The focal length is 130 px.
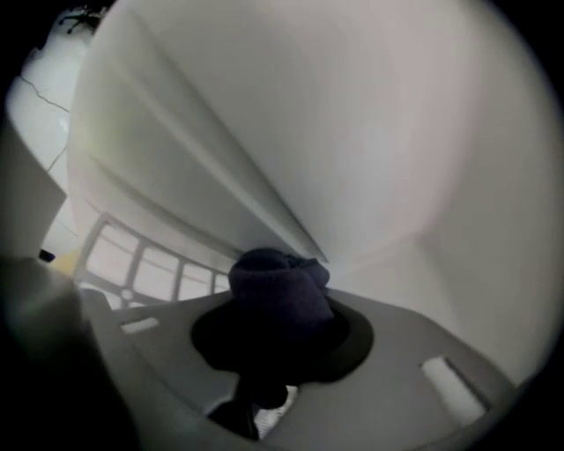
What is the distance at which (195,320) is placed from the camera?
54 millimetres

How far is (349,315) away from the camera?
0.198 feet

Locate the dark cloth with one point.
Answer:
(279, 295)

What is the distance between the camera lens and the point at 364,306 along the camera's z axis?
0.211 ft

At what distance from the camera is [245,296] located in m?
0.068

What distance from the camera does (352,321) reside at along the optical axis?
5.6 centimetres

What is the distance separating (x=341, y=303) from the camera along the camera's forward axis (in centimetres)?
7.1

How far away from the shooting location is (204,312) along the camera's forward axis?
0.060 m
